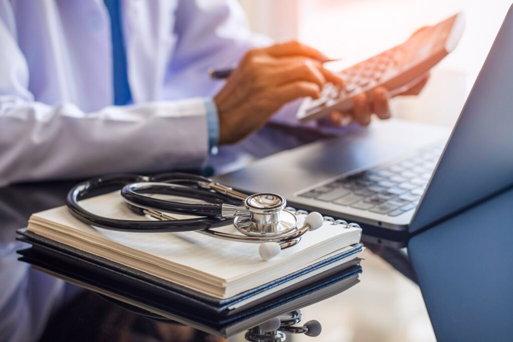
[request] What distance separates the spiral-bound notebook near column 194, row 251 from the camera?
(A) 22.1 cm
(B) 13.5 cm
(C) 36.0 cm
(D) 58.8 cm
[reply] D
